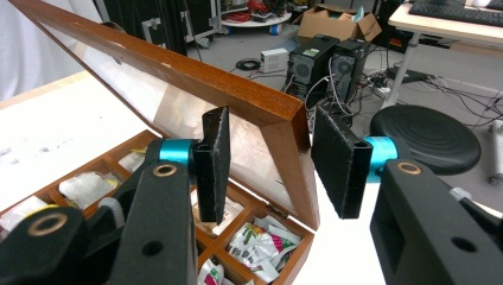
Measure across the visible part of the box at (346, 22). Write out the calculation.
Physical span ≈ 68.0 cm
Edges: (300, 23), (376, 22)
Span in pixels = √((376 - 300)² + (23 - 22)²) = 76 px
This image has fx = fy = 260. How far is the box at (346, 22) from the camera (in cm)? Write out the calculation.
Depth = focal length · physical span / span in pixels = 260 · 68.0 / 76 = 232.6 cm
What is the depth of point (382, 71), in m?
2.053
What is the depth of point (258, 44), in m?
2.560
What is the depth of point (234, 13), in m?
2.732
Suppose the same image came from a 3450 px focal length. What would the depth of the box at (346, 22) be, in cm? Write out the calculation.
Depth = focal length · physical span / span in pixels = 3450 · 68.0 / 76 = 3086.8 cm
